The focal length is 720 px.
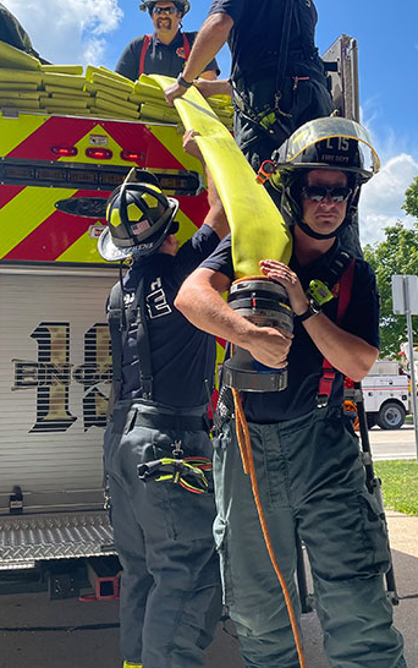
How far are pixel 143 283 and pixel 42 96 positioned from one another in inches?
58.6

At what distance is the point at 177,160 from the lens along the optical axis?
4.13m

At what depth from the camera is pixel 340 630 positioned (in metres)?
2.38

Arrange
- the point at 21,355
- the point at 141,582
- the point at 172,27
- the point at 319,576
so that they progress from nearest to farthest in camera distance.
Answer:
1. the point at 319,576
2. the point at 141,582
3. the point at 21,355
4. the point at 172,27

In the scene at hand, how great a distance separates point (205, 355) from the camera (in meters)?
3.23

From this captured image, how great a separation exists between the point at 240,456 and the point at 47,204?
1.99 meters

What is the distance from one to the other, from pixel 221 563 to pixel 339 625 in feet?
1.56

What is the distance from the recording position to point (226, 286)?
256cm

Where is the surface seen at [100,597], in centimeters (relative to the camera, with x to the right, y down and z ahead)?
(-49, 120, 325)

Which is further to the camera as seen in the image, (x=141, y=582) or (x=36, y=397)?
(x=36, y=397)

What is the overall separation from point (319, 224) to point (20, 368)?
202cm

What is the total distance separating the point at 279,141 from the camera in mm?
3382

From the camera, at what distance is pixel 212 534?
116 inches

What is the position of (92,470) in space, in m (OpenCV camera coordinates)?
(-0.65, 0.76, 4.02)

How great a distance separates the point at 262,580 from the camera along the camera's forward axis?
2533 mm

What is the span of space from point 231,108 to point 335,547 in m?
2.87

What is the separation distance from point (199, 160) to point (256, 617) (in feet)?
8.55

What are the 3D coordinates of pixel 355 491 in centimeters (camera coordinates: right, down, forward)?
(51, 55, 247)

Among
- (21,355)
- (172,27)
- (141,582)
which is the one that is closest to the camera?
(141,582)

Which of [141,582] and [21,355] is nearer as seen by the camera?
[141,582]

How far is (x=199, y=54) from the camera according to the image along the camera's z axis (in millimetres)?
3340

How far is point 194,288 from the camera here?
7.95 ft
